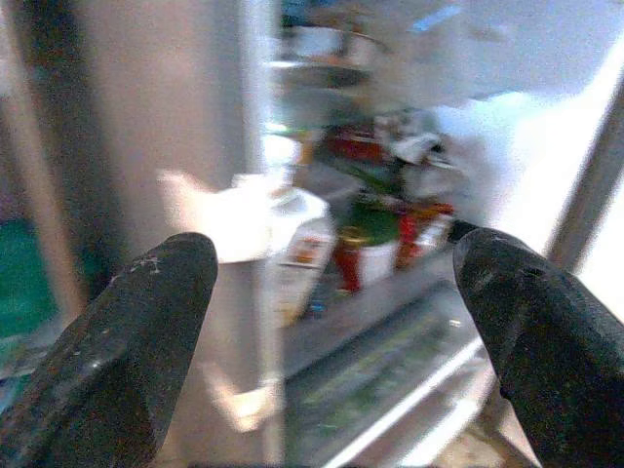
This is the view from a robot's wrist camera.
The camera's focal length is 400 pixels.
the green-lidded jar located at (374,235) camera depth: 22.0 inches
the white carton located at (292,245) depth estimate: 17.1 inches
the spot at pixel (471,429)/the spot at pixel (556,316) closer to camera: the spot at pixel (556,316)
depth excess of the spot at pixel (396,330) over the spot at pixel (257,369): 15.5 inches
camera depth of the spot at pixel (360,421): 20.5 inches
